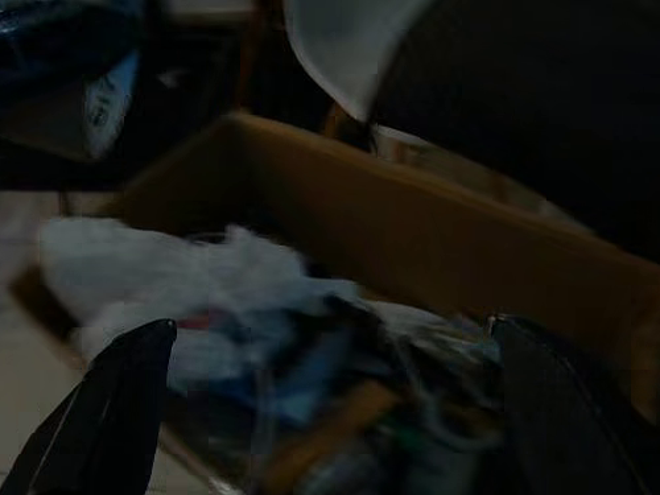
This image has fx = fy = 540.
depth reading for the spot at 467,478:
0.40 metres
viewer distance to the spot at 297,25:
0.95 metres
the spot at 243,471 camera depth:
0.37 metres
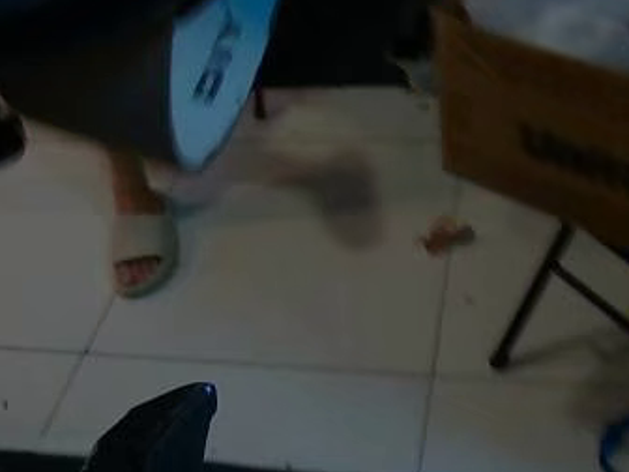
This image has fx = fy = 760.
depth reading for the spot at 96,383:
1.11 metres
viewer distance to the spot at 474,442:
0.92 metres
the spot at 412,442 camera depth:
0.94 metres
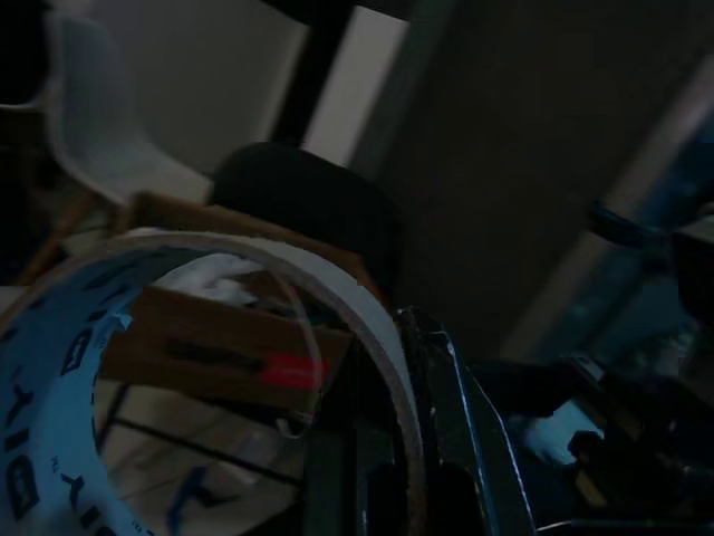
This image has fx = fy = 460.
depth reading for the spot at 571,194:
0.89 metres
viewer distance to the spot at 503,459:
0.06 metres
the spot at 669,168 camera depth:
0.82 metres
